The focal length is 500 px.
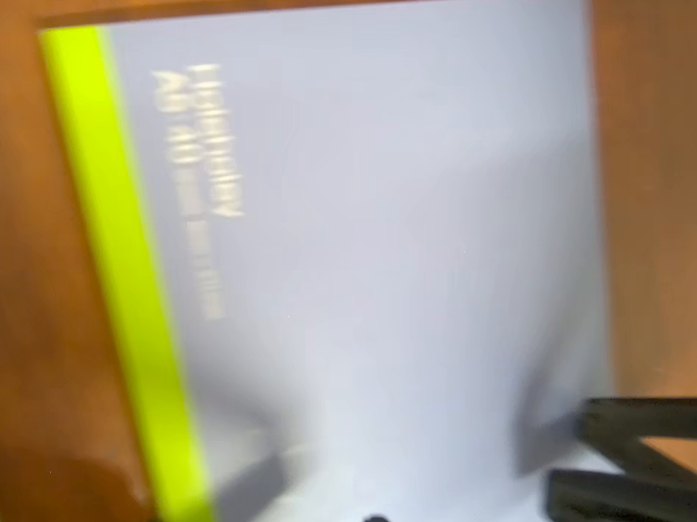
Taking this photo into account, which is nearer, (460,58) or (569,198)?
(460,58)

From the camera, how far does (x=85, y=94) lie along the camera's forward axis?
8.5 cm

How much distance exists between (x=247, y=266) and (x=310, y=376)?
0.096ft

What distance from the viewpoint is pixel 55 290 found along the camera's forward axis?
0.084 m

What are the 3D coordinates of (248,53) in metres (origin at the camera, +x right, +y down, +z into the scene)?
(-0.022, -0.042, 0.104)

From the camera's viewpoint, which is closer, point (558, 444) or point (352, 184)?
point (352, 184)

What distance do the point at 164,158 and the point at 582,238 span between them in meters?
0.135

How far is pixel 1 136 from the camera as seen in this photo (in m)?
0.078

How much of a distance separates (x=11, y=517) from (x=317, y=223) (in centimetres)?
8.1

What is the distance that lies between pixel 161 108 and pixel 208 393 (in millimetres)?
56

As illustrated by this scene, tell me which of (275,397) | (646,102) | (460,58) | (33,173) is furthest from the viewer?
(646,102)

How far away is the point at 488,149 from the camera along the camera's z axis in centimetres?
14.6

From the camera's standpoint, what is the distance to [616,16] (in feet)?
0.588

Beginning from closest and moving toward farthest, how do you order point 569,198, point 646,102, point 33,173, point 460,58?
1. point 33,173
2. point 460,58
3. point 569,198
4. point 646,102

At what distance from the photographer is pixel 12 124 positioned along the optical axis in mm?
79

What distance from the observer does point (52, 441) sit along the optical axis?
0.280ft

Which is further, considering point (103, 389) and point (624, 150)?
point (624, 150)

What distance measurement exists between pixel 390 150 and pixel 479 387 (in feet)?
0.224

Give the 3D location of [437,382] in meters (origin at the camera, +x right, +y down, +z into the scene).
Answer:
(0.022, 0.030, 0.139)

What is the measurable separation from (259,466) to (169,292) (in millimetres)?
43

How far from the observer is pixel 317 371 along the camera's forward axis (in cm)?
11.7

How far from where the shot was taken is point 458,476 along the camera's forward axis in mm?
146

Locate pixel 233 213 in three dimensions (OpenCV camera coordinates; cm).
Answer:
(-2.5, -1.0, 10.3)
